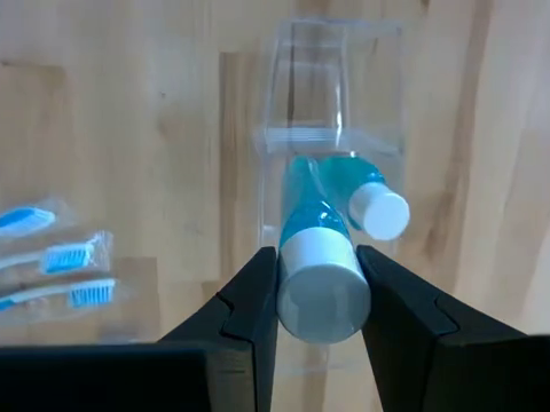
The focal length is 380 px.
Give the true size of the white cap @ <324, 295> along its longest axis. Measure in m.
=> Approx. 0.028 metres.
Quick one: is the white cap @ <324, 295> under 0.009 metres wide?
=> No.
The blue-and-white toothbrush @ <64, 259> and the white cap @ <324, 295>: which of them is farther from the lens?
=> The blue-and-white toothbrush.
